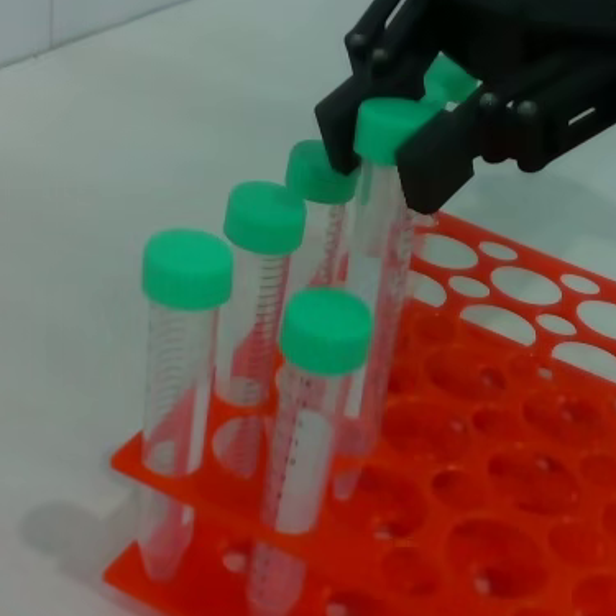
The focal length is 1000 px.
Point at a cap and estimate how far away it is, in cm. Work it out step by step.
Location: (186, 260)
Opposite edges: (143, 270), (232, 270)
Apparent span = 232 - 143 = 89 px
Physical span: about 2.0 cm
Distance = focal length * physical span / apparent span = 1000 * 2.0 / 89 = 22.5 cm
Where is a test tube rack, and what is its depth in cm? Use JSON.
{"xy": [533, 567], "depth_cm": 27.2}
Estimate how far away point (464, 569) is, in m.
0.273
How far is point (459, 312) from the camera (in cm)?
37.0
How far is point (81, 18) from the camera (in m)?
0.608
